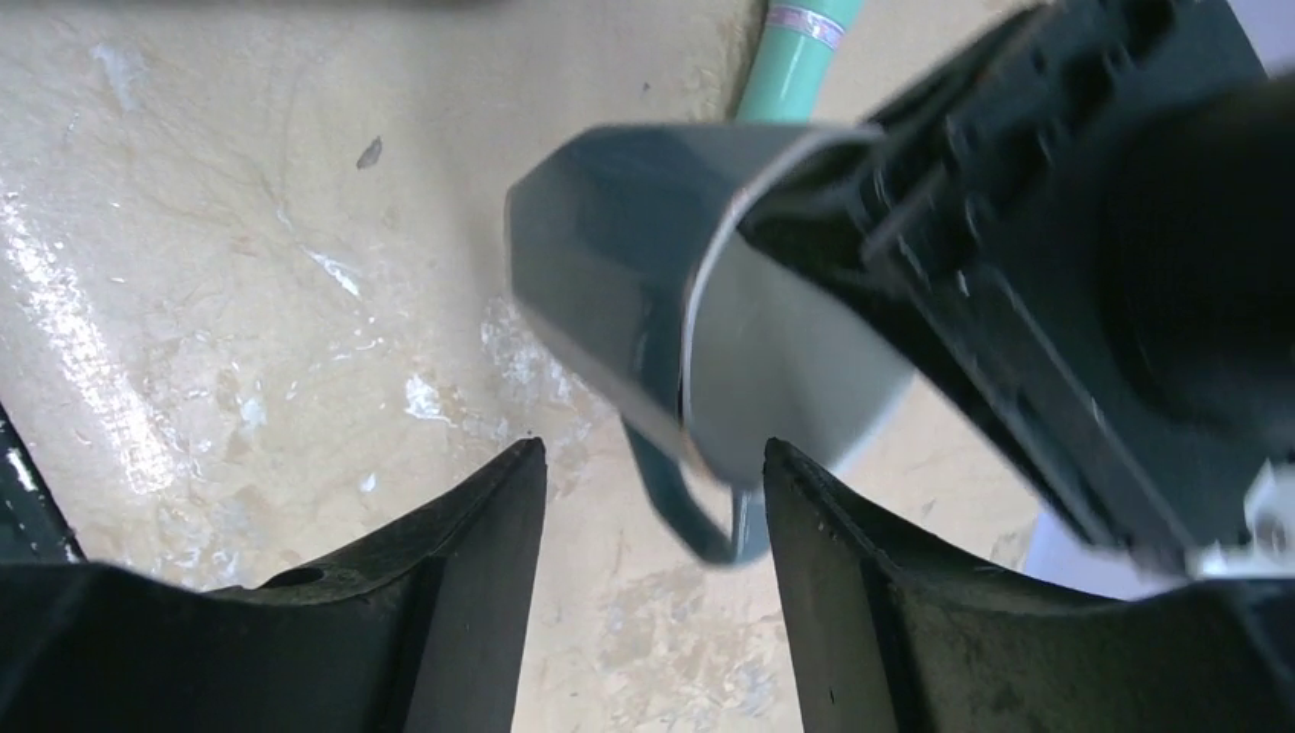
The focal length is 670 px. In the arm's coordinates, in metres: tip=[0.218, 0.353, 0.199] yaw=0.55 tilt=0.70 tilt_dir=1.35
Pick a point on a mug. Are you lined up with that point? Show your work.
Mug: pixel (730, 358)
Going straight down, the gripper lands at: (445, 316)
Error right in the picture ~ 0.038 m
Error up in the picture ~ 0.019 m, ignoring height (the point only appears below the landing spot because of the viewpoint)
Picture right, in the arm's axes = (cos(yaw), sin(yaw)) = (cos(0.55), sin(0.55)) = (0.853, 0.523)
Picture up, in the arm's axes = (-sin(yaw), cos(yaw)) = (-0.523, 0.853)
Move = error right * picture right + error up * picture up = 0.038 * (0.853, 0.523) + 0.019 * (-0.523, 0.853) = (0.022, 0.036) m
New position = tip + move = (0.218, 0.353) + (0.022, 0.036) = (0.240, 0.389) m
Length of the move = sqrt(0.022**2 + 0.036**2) = 0.042 m
Lined up (within 0.02 m)? 0.042 >= 0.02, so no
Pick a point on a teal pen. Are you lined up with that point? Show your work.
Teal pen: pixel (807, 34)
Going straight down, the gripper lands at: (445, 316)
Error right in the picture ~ 0.159 m
Error up in the picture ~ 0.122 m
Picture right, in the arm's axes = (cos(yaw), sin(yaw)) = (cos(0.55), sin(0.55)) = (0.853, 0.523)
Picture up, in the arm's axes = (-sin(yaw), cos(yaw)) = (-0.523, 0.853)
Move = error right * picture right + error up * picture up = 0.159 * (0.853, 0.523) + 0.122 * (-0.523, 0.853) = (0.072, 0.187) m
New position = tip + move = (0.218, 0.353) + (0.072, 0.187) = (0.290, 0.540) m
Length of the move = sqrt(0.072**2 + 0.187**2) = 0.200 m
Lined up (within 0.02 m)? 0.200 >= 0.02, so no
